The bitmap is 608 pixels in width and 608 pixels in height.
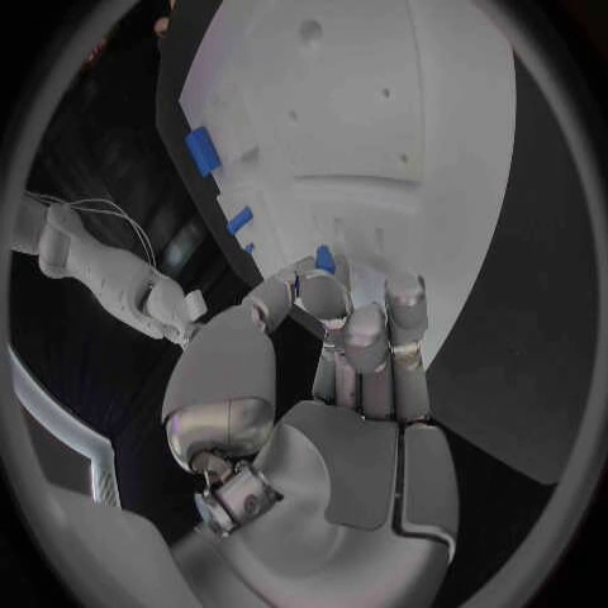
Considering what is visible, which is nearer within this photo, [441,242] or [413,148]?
[413,148]

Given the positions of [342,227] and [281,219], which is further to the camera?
[281,219]

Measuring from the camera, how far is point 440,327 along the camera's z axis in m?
0.132

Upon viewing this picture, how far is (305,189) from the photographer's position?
14.2 centimetres

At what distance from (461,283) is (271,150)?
18.4cm

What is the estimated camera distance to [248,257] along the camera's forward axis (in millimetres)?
422

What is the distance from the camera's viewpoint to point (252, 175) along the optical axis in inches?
7.11

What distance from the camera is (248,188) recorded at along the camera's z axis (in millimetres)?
203

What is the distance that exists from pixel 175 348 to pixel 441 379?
1.467 m

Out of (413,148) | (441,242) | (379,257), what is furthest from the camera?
(379,257)

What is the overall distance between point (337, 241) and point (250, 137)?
12.1cm

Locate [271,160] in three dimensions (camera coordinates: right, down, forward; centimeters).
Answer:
(-3.5, -11.3, 14.5)

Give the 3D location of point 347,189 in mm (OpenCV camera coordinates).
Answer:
(31, -69, 118)

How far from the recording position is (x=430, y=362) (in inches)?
6.82

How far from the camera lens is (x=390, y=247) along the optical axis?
115 mm

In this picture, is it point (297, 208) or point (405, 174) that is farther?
point (297, 208)

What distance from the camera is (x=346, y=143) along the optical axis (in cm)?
8.9

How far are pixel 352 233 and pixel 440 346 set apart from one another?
132mm

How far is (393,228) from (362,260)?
0.141 feet

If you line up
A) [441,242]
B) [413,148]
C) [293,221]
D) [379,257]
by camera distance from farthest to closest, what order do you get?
[293,221], [379,257], [441,242], [413,148]

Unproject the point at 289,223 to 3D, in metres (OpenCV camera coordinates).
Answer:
(-0.020, -0.075, 0.192)

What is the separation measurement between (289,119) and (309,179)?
4.4 centimetres

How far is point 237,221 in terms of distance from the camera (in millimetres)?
202
